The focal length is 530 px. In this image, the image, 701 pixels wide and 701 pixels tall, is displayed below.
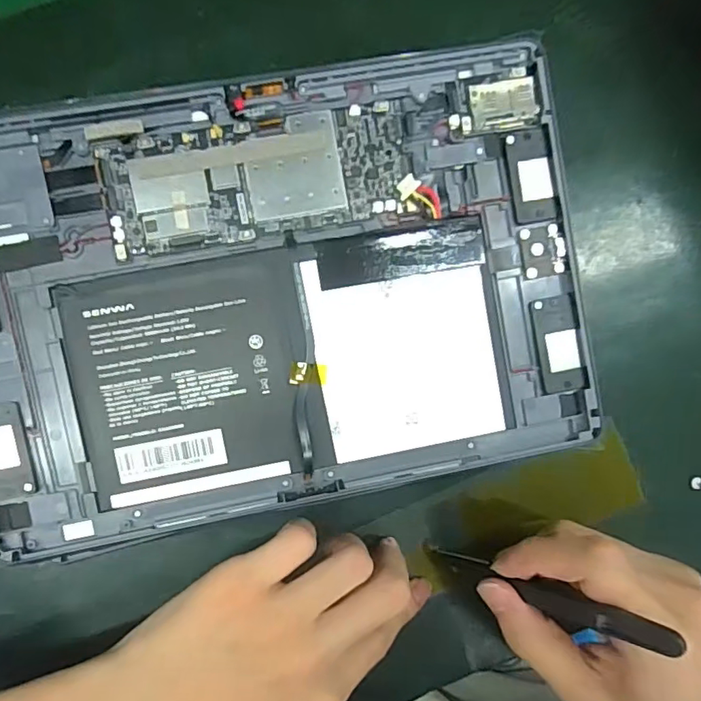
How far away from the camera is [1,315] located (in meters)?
0.198

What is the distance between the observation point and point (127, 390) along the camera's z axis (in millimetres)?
202

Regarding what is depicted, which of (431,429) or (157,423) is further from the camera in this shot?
(431,429)

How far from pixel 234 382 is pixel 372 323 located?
2.42 inches

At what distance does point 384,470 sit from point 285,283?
8.7cm

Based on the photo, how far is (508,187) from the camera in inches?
9.61

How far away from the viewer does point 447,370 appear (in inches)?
9.05

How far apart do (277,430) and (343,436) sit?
2.7cm

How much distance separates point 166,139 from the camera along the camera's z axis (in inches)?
8.64

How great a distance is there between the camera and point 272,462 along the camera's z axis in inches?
8.25

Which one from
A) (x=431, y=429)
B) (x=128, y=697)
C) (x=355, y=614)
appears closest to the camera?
(x=128, y=697)

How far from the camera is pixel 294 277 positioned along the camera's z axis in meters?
0.220

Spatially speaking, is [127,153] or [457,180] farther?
[457,180]

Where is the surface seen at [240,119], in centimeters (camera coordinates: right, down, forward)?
(-4.6, -8.9, 22.5)

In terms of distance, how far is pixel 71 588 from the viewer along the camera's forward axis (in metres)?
0.232

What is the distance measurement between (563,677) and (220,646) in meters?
0.143

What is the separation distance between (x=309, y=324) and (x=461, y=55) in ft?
0.412

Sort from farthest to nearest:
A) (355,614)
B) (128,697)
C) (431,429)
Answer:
(431,429) → (355,614) → (128,697)

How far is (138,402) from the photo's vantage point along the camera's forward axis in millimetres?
202

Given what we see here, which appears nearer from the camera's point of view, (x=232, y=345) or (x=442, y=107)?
(x=232, y=345)

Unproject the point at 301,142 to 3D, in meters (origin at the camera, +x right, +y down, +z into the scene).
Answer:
(-0.022, -0.081, 0.228)

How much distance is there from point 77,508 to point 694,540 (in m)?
0.307

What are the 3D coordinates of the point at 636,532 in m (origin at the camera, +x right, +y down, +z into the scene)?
(0.150, 0.099, 0.284)
